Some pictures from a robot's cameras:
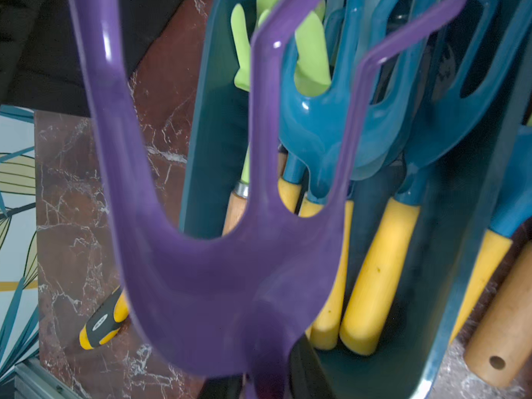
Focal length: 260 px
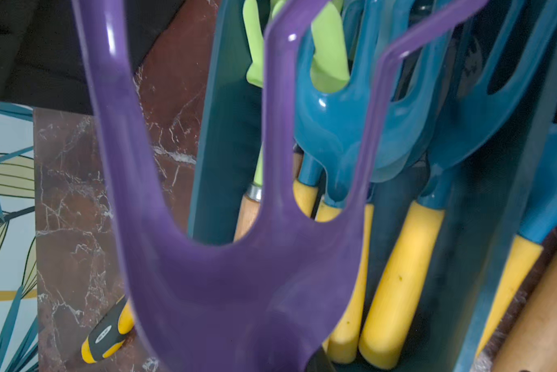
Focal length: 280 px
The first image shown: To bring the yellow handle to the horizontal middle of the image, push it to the left.
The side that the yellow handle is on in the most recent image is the right.
